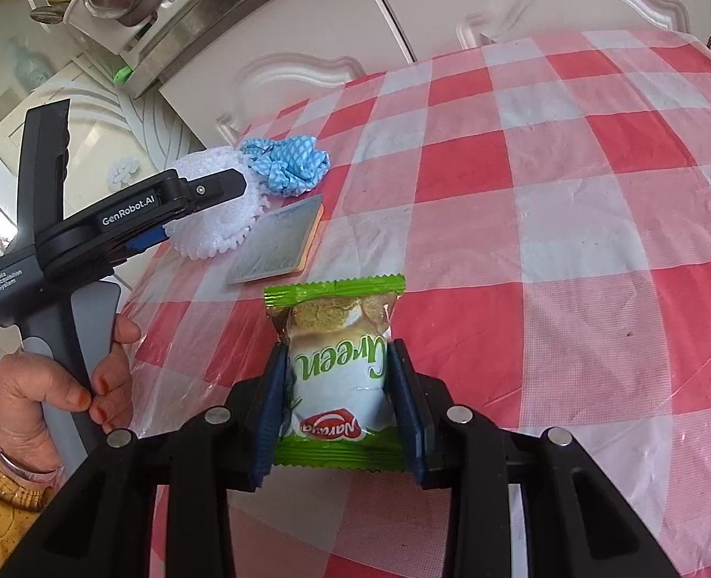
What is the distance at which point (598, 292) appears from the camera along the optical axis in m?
0.10

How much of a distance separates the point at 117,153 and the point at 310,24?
1.357ft

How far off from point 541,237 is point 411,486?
0.11 metres

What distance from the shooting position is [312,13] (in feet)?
0.94

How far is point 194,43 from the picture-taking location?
0.34 meters

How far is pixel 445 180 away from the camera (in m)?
0.18

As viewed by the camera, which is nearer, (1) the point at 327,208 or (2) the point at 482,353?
(2) the point at 482,353

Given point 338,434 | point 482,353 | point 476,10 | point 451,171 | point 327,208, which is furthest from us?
point 476,10

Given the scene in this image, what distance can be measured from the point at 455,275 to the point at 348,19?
1.079ft

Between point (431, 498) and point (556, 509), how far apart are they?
56mm

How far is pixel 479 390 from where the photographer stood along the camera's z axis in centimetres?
10.9

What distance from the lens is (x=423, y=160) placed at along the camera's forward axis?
19.8cm

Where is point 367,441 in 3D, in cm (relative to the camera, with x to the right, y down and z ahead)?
(0.4, 4.3, 8.8)

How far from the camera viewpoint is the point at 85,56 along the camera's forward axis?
1.147 ft

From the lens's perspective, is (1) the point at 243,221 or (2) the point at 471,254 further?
(1) the point at 243,221

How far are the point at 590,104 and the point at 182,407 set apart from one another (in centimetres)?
31.5

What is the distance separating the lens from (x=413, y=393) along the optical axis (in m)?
0.09

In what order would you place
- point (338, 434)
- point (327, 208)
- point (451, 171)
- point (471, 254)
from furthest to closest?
point (327, 208) > point (451, 171) > point (471, 254) > point (338, 434)

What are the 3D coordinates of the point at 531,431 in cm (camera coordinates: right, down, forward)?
(5.7, 4.7, 9.2)

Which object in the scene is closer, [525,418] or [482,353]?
[525,418]

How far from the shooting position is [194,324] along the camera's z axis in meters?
0.22

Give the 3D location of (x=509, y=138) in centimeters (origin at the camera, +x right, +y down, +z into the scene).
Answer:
(9.2, -8.7, 17.1)

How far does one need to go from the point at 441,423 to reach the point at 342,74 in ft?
1.33
